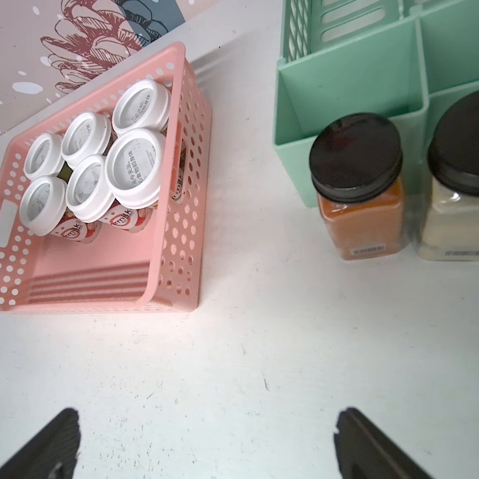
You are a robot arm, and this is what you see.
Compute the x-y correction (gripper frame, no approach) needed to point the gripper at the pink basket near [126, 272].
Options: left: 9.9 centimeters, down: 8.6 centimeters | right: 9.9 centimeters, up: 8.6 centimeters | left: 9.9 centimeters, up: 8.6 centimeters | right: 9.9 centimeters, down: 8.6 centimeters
left: 9.9 centimeters, down: 8.6 centimeters
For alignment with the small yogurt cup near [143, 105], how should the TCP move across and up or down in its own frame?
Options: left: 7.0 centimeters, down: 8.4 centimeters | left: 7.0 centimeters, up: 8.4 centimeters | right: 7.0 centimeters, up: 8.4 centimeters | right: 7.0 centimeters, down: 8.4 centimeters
left: 7.0 centimeters, up: 8.4 centimeters
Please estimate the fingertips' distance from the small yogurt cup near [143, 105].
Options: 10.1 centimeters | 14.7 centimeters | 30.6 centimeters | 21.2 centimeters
30.6 centimeters
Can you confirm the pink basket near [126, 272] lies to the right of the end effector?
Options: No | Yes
No
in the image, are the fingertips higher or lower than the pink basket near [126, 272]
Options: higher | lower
lower
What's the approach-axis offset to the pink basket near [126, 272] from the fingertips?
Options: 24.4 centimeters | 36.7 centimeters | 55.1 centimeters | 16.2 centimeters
24.4 centimeters
